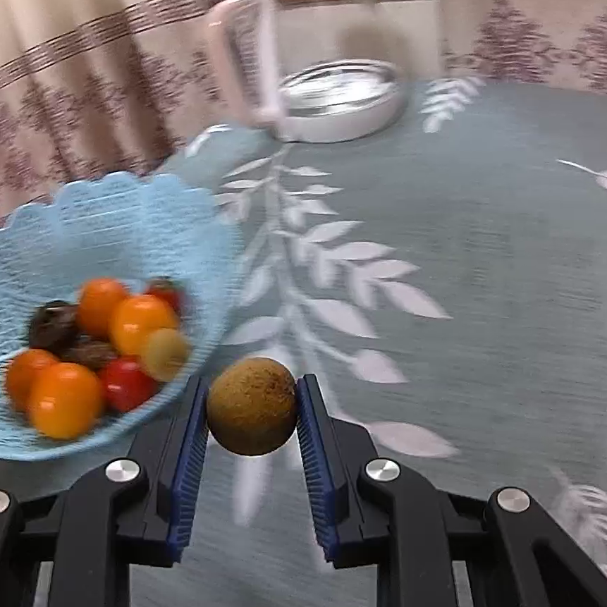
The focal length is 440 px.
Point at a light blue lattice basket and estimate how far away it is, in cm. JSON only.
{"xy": [87, 215], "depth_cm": 31.7}
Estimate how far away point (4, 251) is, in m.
0.294
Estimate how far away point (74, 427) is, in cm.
19.7
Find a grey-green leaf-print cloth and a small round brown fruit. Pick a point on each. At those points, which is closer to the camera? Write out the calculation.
Grey-green leaf-print cloth: at (503, 271), depth ≈ 23.2 cm
Small round brown fruit: at (251, 407), depth ≈ 10.8 cm
Compare the depths: 10.8 < 23.2
Closer to the camera: small round brown fruit
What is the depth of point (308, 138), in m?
0.421
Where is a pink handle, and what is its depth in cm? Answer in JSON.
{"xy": [223, 63], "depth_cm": 35.5}
